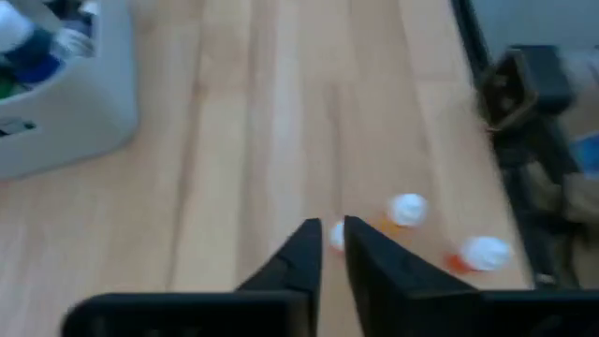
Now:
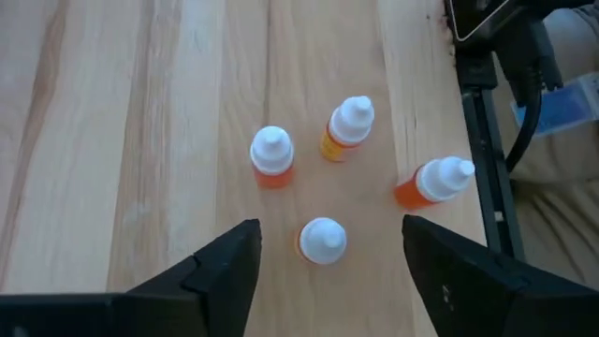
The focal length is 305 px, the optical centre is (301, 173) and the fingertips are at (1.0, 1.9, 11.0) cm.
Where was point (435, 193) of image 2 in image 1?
[477, 266]
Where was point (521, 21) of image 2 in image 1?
[539, 122]
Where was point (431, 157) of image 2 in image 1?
[476, 232]
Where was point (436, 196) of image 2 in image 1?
[478, 268]
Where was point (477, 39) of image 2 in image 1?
[509, 129]
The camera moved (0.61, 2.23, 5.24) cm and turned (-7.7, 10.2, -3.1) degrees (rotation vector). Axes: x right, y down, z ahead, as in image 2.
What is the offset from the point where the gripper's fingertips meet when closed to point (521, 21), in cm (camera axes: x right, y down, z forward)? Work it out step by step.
In image 1: (539, 122)
Lens distortion: small
With the camera's turn undone = (539, 122) rotated by (7.7, -10.2, 3.1) degrees = (470, 97)
Shift in y = 97 − 21 = 76 px
Pixels from centre = 97 − 173 = -76 px
Depth = (focal length × move down − pixels from centre × move ahead) ÷ shift = (305 × 2.23 − (-76) × 5.24) ÷ 76 = (680.15 − (-398.24)) ÷ 76 = 1078.39 ÷ 76 = 14.2 cm
Right of the camera ≈ 10.4 cm
Down from the camera ≈ -7.1 cm
Offset = (right, down, depth) − fingertips = (10.4, -7.1, 14.2) − (1.0, 1.9, 11.0) = (9.4, -9.0, 3.2) cm
If I closed now, would that point be between the fingertips? no
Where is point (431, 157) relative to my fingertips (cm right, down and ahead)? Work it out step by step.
In image 1: (476, 232)
Lens distortion: small
With the camera's turn undone = (476, 232) rotated by (7.7, -10.2, 3.1) degrees = (406, 194)
Shift in y = 194 − 157 = 37 px
Pixels from centre = 194 − 173 = 21 px
Depth = (focal length × move down − pixels from centre × move ahead) ÷ shift = (305 × 2.23 − 21 × 5.24) ÷ 37 = (680.15 − 110.04) ÷ 37 = 570.11 ÷ 37 = 15.4 cm
Right of the camera = (x − centre x) × depth ÷ focal length = (431 − 301) × 15.4 ÷ 305 = 6.6 cm
Down from the camera = (y − centre y) × depth ÷ focal length = (157 − 173) × 15.4 ÷ 305 = -0.8 cm
Offset = (right, down, depth) − fingertips = (6.6, -0.8, 15.4) − (1.0, 1.9, 11.0) = (5.6, -2.7, 4.4) cm
If I closed now, would that point be between the fingertips? no
